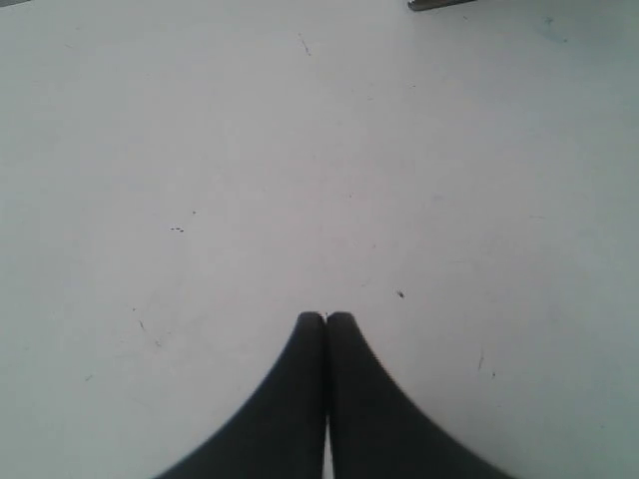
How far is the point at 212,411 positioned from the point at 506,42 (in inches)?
14.09

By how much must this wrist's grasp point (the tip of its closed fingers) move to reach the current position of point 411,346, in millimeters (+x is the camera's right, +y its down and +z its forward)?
(43, 30, 117)

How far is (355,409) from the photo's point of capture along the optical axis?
0.250 feet

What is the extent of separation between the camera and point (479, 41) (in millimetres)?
413

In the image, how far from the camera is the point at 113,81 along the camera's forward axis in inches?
17.87

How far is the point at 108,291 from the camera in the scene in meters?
0.283

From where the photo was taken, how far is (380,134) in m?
0.349

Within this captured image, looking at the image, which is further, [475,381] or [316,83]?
[316,83]

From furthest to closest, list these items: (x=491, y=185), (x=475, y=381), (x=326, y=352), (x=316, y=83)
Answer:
(x=316, y=83), (x=491, y=185), (x=475, y=381), (x=326, y=352)

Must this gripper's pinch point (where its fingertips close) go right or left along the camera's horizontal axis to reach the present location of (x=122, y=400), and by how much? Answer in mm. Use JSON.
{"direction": "left", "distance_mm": 95}

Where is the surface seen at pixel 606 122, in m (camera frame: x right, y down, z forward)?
(0.190, -0.063, 0.327)

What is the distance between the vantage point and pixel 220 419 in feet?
0.743

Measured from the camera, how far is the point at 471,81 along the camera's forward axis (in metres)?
0.378

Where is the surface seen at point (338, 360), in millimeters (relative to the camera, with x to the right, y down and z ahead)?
(4, 27, 92)

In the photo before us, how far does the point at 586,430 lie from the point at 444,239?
112mm

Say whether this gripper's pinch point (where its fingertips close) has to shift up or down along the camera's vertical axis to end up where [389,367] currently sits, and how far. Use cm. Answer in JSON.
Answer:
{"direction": "down", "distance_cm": 3.9}

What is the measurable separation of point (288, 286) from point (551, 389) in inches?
5.28

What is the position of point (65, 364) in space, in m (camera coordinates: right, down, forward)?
(-0.129, 0.076, 0.254)

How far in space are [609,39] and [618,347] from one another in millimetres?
278

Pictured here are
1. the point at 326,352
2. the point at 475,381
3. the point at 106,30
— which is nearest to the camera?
the point at 326,352

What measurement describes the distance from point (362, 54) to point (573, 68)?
0.164m

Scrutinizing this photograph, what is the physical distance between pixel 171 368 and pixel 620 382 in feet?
0.672

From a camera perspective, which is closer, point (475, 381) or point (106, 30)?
point (475, 381)

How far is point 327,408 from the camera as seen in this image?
9.4 centimetres

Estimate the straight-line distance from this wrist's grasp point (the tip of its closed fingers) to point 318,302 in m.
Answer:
0.140

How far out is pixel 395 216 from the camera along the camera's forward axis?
29.3 cm

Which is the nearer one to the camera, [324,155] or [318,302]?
[318,302]
